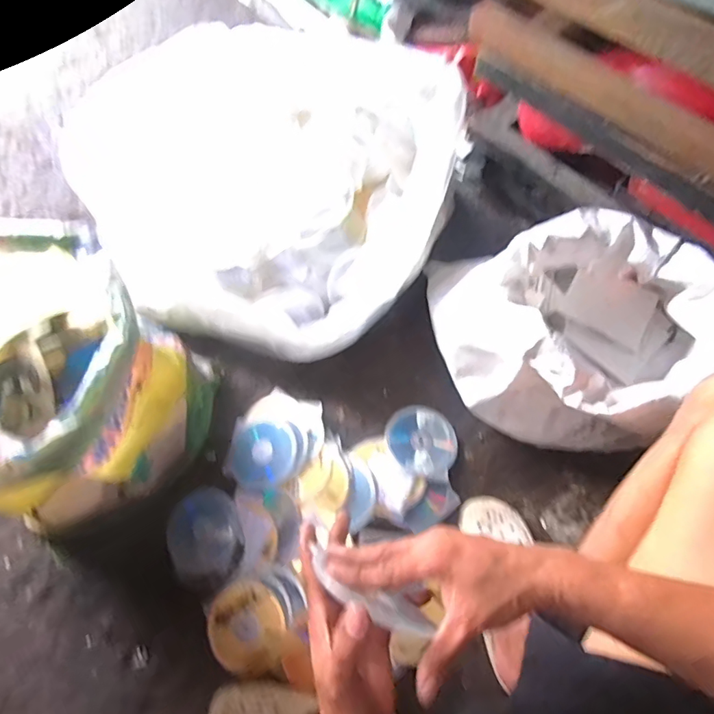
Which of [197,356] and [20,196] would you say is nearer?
[197,356]

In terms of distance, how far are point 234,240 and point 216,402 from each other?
0.292 meters

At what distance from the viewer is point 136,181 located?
0.800 meters

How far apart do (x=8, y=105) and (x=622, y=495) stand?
1504mm

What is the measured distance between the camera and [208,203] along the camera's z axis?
0.853m

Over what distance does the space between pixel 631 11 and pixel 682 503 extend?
552 millimetres

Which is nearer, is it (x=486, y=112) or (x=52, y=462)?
(x=52, y=462)

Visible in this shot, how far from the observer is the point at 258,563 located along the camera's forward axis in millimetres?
736

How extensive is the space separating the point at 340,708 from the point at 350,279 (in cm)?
58.0

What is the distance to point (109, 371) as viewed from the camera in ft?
1.554

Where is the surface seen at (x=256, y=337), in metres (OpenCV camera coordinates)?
(-0.137, -0.027, 0.663)

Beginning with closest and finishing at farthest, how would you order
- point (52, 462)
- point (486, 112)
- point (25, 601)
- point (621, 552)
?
point (52, 462) < point (621, 552) < point (25, 601) < point (486, 112)

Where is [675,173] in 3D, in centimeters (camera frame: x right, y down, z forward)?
(41.4, -23.9, 63.2)

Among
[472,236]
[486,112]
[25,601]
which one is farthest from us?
[472,236]

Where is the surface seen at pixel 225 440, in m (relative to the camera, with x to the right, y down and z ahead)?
(-0.228, 0.144, 0.841)

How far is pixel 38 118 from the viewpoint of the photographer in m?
1.152

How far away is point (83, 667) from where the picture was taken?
2.275 feet

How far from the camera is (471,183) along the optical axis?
995 millimetres

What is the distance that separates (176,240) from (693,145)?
0.775 meters

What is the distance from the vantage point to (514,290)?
0.617 meters

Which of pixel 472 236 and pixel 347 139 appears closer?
pixel 347 139

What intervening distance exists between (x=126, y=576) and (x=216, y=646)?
0.570ft

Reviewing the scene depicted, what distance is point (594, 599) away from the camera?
1.175 ft
